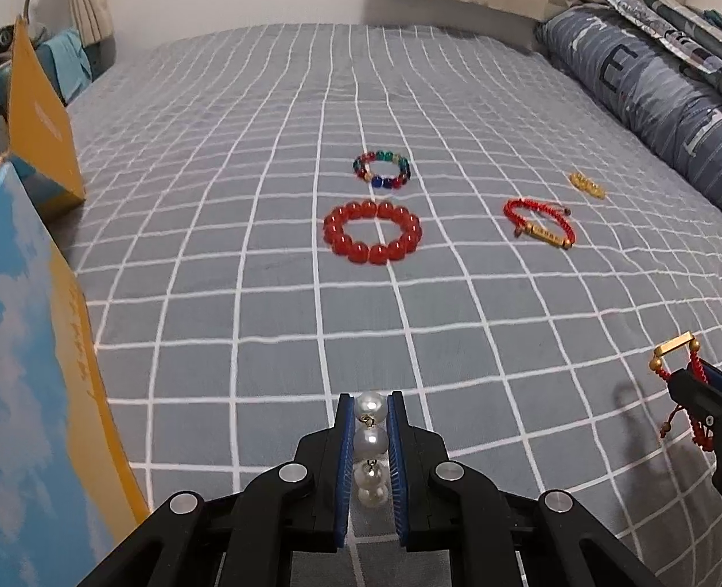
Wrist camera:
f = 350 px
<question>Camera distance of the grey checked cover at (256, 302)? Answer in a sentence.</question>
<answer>The z-distance from the camera to the grey checked cover at (256, 302) is 8.3 inches.</answer>
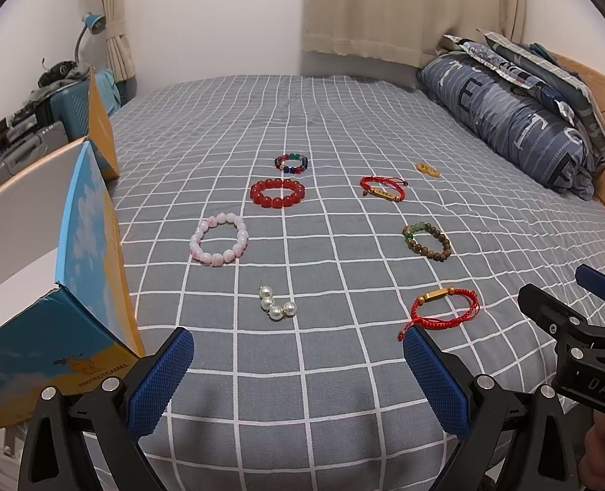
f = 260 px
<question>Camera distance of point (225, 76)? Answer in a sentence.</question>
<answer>The z-distance from the camera to point (225, 76) is 38.7 inches.</answer>
